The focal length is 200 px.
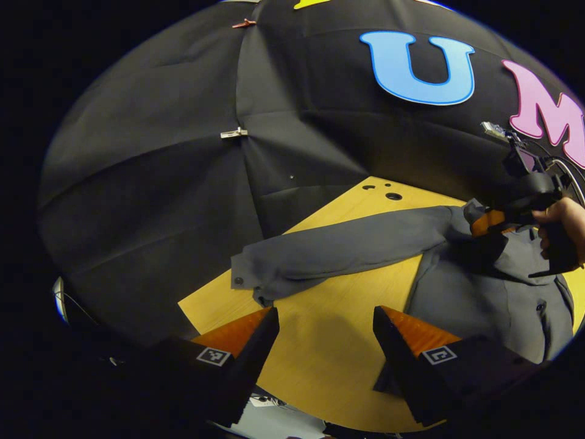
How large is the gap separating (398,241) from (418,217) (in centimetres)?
12.9

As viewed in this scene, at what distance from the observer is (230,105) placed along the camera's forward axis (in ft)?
1.844

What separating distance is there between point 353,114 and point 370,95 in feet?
0.337

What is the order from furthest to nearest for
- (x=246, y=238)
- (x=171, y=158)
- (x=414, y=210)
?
1. (x=246, y=238)
2. (x=171, y=158)
3. (x=414, y=210)

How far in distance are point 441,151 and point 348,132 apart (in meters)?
0.323

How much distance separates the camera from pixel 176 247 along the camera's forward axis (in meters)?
0.619

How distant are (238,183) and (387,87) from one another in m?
0.618

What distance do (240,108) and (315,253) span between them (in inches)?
24.77

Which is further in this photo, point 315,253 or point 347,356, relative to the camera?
point 315,253

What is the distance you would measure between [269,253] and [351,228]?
0.186 m

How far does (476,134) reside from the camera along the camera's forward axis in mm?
296

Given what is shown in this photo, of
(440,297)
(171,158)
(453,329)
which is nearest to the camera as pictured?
(453,329)

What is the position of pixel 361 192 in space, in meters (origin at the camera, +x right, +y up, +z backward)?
(0.216, 0.100, -0.588)

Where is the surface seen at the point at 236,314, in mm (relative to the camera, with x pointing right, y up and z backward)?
(-94, -166, -265)

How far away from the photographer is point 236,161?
26.11 inches

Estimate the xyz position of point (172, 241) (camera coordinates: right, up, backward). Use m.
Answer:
(-0.439, -0.084, -0.605)

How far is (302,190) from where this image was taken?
77.4 centimetres

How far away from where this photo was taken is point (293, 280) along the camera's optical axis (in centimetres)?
31.2

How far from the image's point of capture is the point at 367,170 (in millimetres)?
682

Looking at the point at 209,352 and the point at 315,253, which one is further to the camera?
the point at 315,253

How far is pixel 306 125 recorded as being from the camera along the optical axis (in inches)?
26.23

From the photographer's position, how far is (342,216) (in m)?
0.478

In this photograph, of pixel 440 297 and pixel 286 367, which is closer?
pixel 286 367
